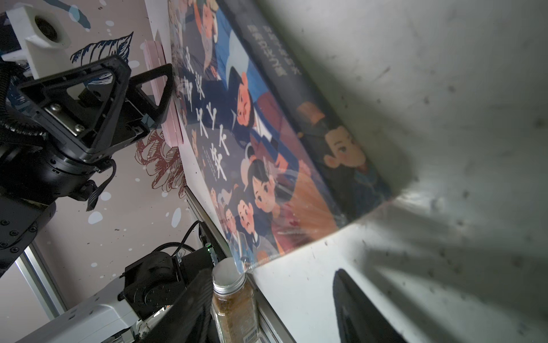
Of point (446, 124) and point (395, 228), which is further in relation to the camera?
point (395, 228)

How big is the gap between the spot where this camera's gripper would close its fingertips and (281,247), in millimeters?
17

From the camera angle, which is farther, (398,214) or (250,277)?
(250,277)

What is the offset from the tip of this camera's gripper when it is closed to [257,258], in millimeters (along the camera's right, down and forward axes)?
(-10, 12, 47)

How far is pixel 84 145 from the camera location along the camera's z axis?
170 millimetres

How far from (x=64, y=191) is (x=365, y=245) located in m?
0.340

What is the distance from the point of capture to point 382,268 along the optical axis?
0.088m

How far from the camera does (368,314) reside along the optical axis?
66 mm

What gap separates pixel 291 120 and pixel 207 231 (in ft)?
1.314

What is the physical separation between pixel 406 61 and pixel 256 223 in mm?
107

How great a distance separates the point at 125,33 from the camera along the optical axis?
18.84 inches

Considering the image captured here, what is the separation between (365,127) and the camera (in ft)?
0.253

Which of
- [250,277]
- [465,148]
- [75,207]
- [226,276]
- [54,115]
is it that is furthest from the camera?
[75,207]

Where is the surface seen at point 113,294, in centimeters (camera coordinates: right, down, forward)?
(-24.6, 18.2, 29.7)

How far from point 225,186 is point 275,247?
2.66 inches

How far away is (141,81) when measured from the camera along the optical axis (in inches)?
10.03

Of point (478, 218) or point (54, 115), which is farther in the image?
point (54, 115)

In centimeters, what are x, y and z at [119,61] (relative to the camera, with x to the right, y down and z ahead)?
(-13.0, -8.4, 16.2)

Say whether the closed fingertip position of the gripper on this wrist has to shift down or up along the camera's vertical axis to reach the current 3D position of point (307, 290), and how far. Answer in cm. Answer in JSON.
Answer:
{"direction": "down", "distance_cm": 3.7}

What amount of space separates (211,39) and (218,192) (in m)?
0.114

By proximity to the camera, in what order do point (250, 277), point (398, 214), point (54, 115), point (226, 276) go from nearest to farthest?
1. point (398, 214)
2. point (54, 115)
3. point (226, 276)
4. point (250, 277)

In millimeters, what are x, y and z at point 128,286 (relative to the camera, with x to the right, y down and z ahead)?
(-228, 174, 303)

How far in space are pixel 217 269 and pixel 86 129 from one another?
0.191 m

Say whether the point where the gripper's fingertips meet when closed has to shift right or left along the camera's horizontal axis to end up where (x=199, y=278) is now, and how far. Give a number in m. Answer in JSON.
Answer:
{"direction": "left", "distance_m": 0.031}

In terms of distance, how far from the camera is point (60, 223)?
488mm

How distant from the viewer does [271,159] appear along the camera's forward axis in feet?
0.303

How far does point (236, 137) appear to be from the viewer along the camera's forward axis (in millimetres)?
117
